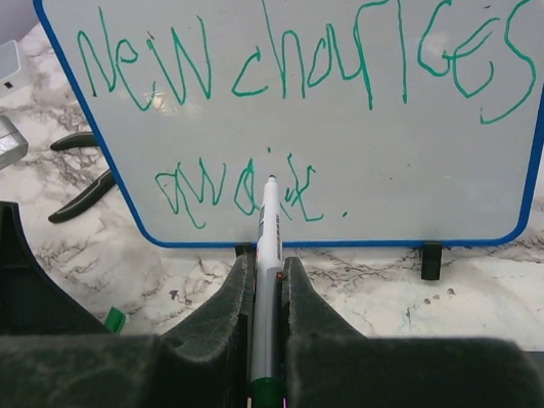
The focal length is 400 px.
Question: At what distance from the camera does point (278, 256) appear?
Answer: Roughly 15.1 centimeters.

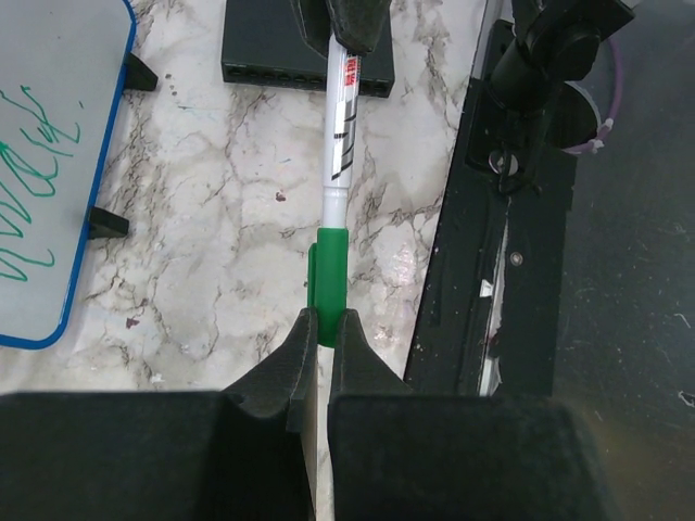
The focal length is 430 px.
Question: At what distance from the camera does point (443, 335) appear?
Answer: Roughly 35.3 centimeters.

